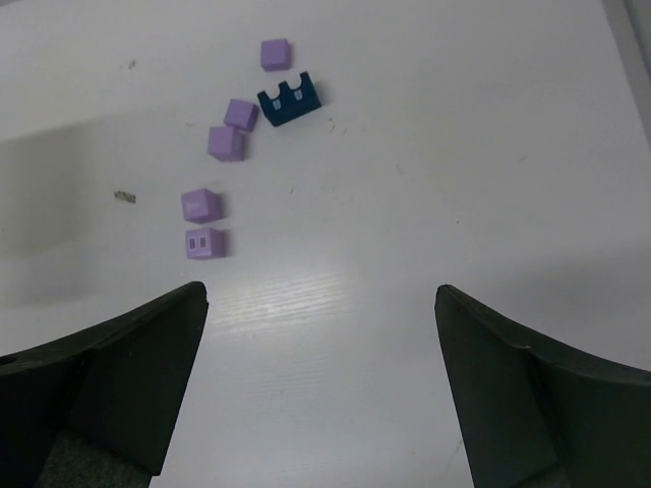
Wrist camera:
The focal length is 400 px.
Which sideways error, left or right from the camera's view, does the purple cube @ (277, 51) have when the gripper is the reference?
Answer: Left.
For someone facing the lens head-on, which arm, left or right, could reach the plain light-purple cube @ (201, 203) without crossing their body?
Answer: Right.
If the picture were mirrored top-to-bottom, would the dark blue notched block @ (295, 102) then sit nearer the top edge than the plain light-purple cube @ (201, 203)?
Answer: No.
